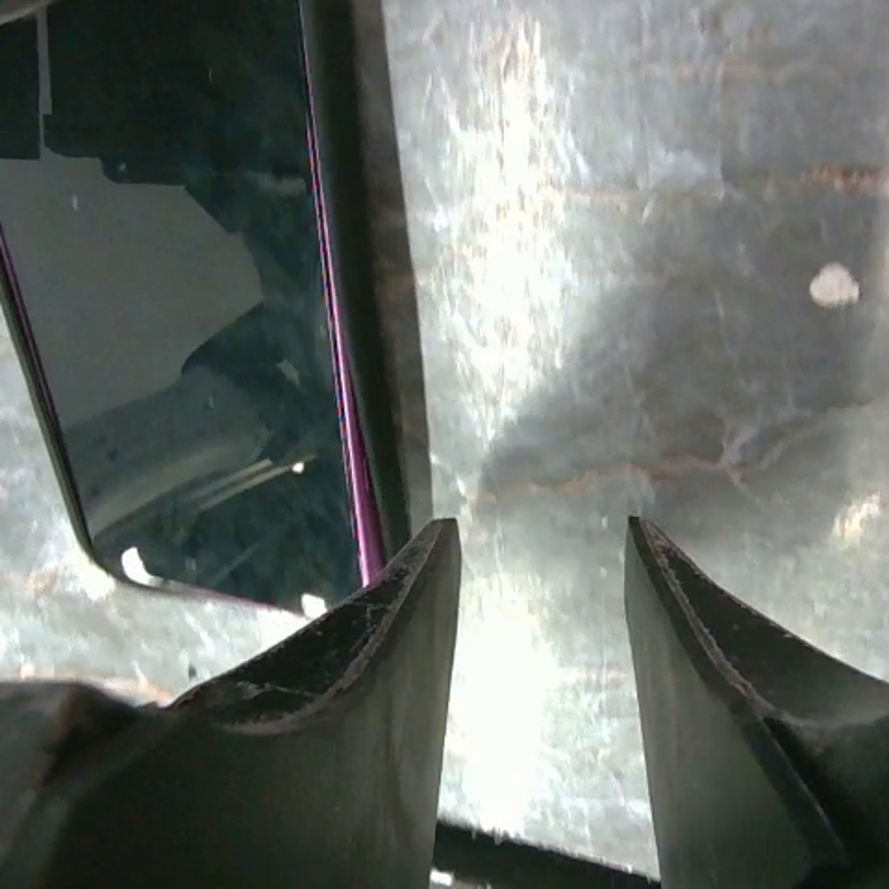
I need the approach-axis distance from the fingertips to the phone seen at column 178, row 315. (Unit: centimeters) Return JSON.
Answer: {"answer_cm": 3.5}
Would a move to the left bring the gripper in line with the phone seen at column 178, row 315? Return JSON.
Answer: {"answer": true}
